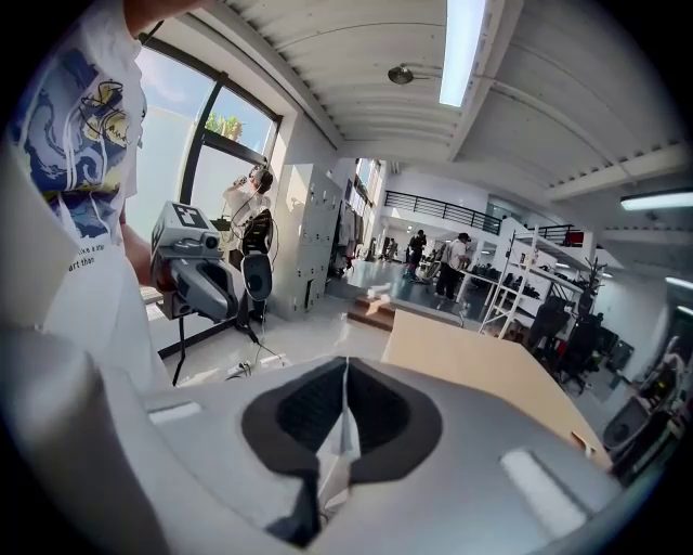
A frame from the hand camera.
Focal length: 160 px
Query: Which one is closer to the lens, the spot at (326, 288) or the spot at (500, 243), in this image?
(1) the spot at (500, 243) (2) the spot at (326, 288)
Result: (2)
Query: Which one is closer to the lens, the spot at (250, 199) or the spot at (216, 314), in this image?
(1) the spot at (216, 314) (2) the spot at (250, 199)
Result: (1)
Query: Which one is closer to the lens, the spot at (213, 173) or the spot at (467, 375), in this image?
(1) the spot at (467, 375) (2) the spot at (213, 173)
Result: (1)
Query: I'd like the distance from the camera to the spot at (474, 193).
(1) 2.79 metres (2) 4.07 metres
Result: (2)
